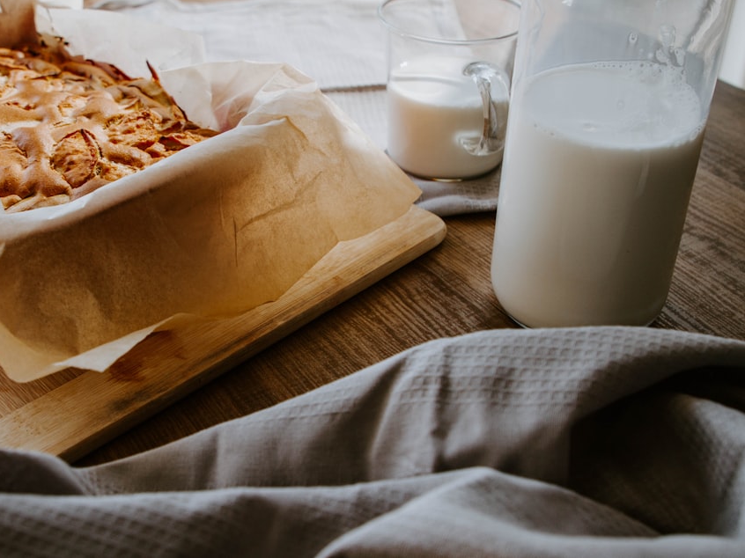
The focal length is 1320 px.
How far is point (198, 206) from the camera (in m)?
0.585
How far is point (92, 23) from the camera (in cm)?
78.5
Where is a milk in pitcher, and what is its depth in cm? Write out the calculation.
Location: (594, 194)
Opposite edges: (555, 326), (631, 62)
Apparent size = √((631 − 555)² + (326 − 62)²) = 275 px
Actual size ≈ 11.8 cm
Depth = focal length × actual size / apparent size = 1320 × 11.8 / 275 = 56.6 cm
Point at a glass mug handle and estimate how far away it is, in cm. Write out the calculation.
Location: (490, 107)
Opposite edges: (489, 153), (490, 62)
Apparent size = √((490 − 489)² + (153 − 62)²) = 91 px
Actual size ≈ 4.5 cm
Depth = focal length × actual size / apparent size = 1320 × 4.5 / 91 = 65.3 cm
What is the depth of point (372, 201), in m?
0.642
